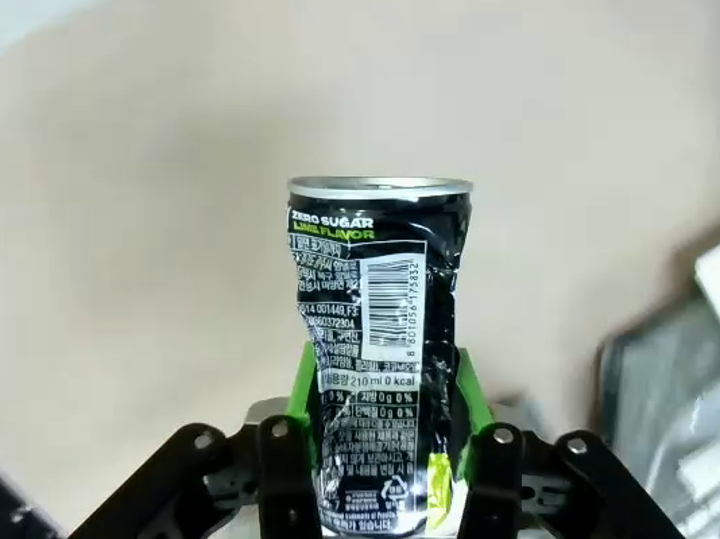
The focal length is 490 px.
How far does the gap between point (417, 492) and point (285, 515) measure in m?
0.057

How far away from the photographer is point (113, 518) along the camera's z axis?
0.255 feet

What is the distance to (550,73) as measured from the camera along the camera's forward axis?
0.850ft

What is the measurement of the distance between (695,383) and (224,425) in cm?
34.4

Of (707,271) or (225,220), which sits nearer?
(225,220)

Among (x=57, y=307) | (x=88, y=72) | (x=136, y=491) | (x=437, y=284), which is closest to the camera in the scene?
(x=136, y=491)

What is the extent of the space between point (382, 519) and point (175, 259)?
0.620 feet

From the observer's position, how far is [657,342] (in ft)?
1.115

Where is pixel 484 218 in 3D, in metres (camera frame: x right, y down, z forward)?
(0.077, -0.031, 0.293)

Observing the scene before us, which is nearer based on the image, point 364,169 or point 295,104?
point 295,104

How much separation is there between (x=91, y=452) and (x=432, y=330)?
0.307 meters

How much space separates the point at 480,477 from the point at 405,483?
0.041m

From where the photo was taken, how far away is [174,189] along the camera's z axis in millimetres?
243

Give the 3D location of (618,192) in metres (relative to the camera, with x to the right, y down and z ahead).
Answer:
(0.181, -0.053, 0.307)

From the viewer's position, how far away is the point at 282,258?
0.902 feet

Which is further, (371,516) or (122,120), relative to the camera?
(122,120)

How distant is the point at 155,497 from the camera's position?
0.279 ft

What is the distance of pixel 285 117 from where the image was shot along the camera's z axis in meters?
0.240

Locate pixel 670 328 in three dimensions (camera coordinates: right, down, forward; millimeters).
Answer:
(255, 49, 343)

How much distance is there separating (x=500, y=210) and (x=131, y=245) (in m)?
0.219

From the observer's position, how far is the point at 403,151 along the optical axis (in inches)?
10.33

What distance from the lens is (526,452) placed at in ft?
0.347

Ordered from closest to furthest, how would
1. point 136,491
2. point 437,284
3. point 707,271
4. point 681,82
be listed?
point 136,491
point 437,284
point 681,82
point 707,271
